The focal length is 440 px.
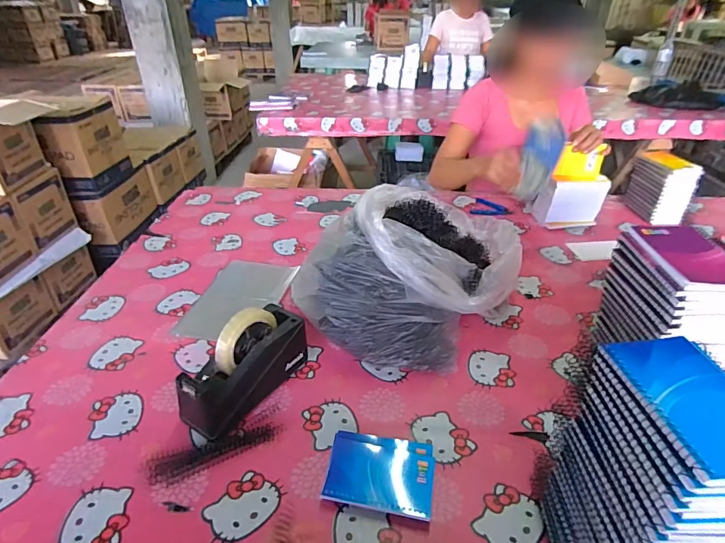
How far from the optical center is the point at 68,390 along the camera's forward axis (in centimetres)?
70.6

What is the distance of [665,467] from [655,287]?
0.745ft

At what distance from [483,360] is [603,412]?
36.0 centimetres

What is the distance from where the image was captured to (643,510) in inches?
13.50

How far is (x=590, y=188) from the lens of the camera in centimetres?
112.3

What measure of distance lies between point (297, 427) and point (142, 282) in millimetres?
546

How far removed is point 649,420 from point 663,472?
3.7 cm

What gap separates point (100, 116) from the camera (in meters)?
2.392

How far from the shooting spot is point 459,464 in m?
0.592

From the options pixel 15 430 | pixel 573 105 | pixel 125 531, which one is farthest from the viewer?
pixel 573 105

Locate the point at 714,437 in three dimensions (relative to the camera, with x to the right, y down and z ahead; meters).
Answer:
(0.255, 0.120, 0.318)

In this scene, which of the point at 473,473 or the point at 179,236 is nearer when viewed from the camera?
the point at 473,473

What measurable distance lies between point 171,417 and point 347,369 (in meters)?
0.277

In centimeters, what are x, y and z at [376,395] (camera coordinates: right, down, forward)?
(2.2, 19.5, 68.9)

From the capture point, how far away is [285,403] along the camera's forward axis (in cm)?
67.7

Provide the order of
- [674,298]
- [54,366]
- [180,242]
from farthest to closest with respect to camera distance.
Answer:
[180,242], [54,366], [674,298]

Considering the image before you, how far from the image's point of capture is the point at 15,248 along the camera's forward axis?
1.880 m

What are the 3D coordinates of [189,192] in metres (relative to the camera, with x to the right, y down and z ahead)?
(-0.553, -0.252, 1.398)

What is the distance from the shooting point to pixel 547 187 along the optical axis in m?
1.139

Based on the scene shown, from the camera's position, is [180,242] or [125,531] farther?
[180,242]

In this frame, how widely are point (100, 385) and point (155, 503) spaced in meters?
0.263

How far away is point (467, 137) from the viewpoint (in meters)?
1.279

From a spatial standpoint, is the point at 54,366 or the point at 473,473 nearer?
the point at 473,473
